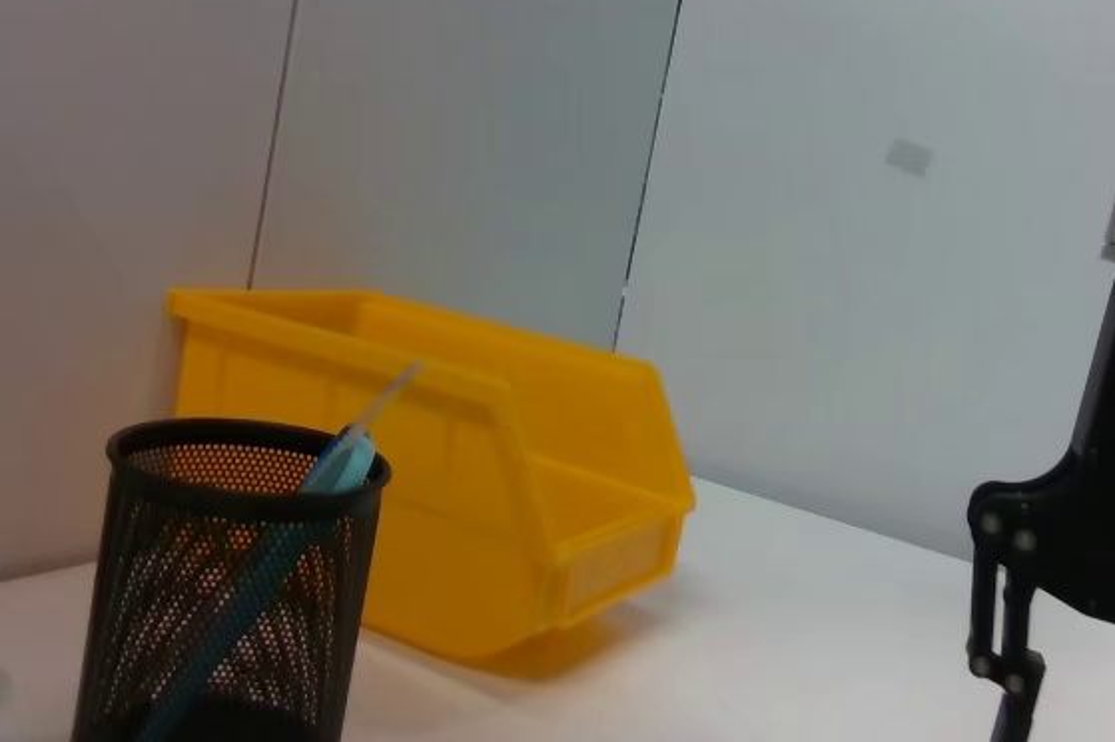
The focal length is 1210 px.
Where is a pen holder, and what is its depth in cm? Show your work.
Location: (206, 507)
Edge pixels: (96, 573), (362, 606)
Apparent size = √((362 − 96)² + (606 − 573)²) = 268 px
Actual size ≈ 7.4 cm
Depth = focal length × actual size ÷ apparent size = 1210 × 7.4 ÷ 268 = 33.4 cm
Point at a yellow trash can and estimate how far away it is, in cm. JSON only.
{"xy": [539, 501], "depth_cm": 46.2}
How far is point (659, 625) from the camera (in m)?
0.577
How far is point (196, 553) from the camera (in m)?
0.333
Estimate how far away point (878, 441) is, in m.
0.844
